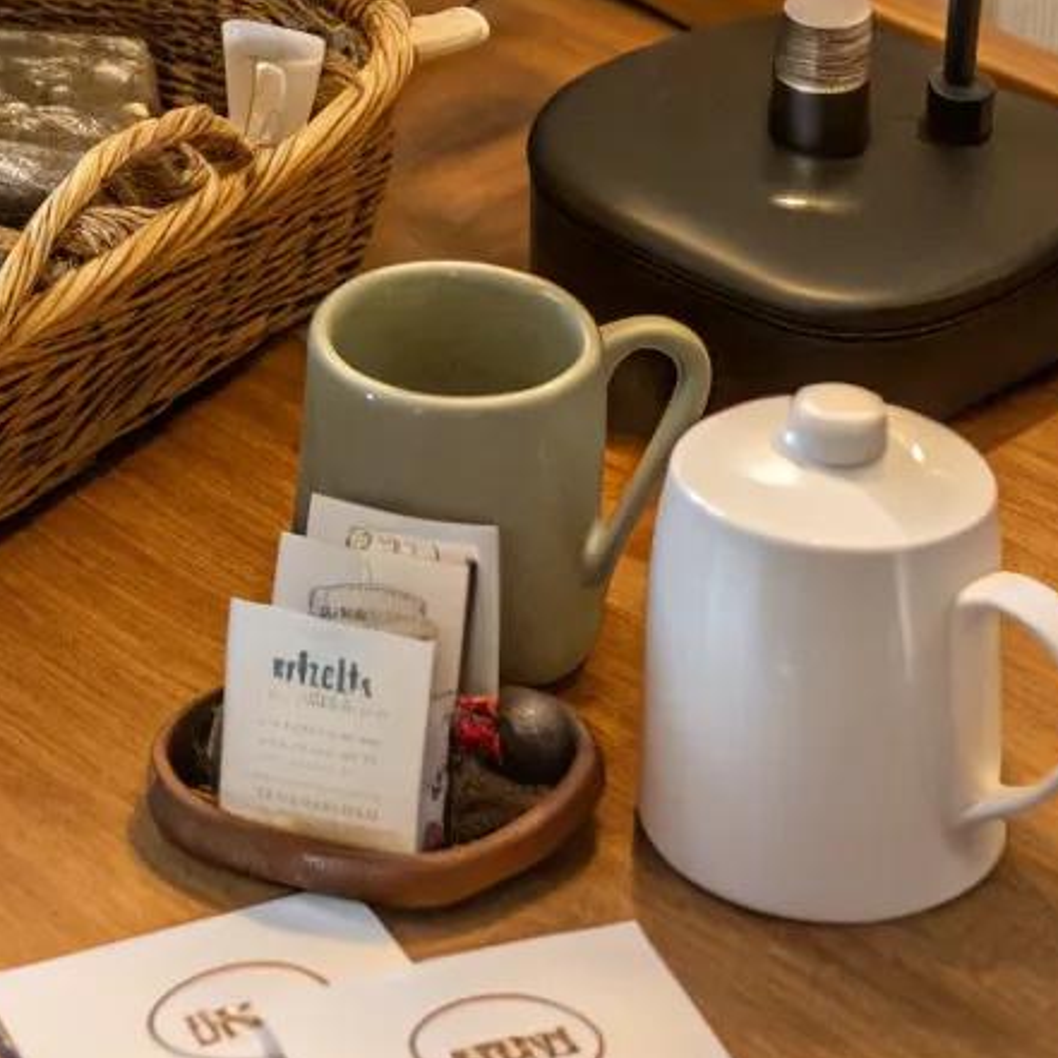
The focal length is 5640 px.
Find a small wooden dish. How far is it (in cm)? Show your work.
Pixel: (358, 860)
Edges: (147, 812), (586, 826)
Span in the image = sqrt((586 - 147)^2 + (826 - 812)^2) = 439 px
Physical span: about 9.5 cm
Distance from the camera = focal length * physical span / span in the image = 5640 * 9.5 / 439 = 122.1 cm
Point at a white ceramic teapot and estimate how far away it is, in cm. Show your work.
Pixel: (840, 660)
Edges: (821, 385), (860, 920)
Span in the image = sqrt((860 - 821)^2 + (920 - 385)^2) = 536 px
Physical span: about 11.4 cm
Distance from the camera = focal length * physical span / span in the image = 5640 * 11.4 / 536 = 120.0 cm
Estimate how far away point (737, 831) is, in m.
1.213
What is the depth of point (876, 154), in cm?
143.2
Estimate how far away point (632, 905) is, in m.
1.226
